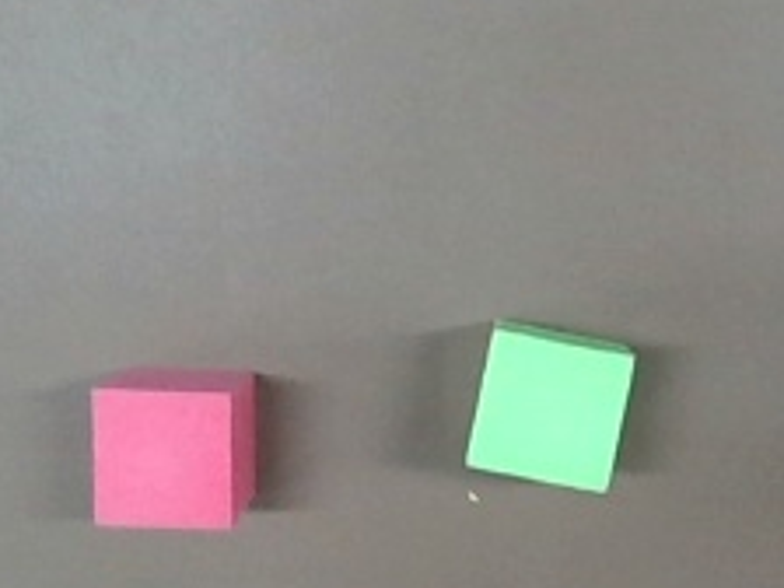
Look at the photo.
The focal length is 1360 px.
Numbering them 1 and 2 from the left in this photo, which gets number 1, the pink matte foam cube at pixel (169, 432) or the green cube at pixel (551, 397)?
The pink matte foam cube.
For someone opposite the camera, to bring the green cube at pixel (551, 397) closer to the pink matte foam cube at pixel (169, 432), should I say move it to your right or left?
Right.
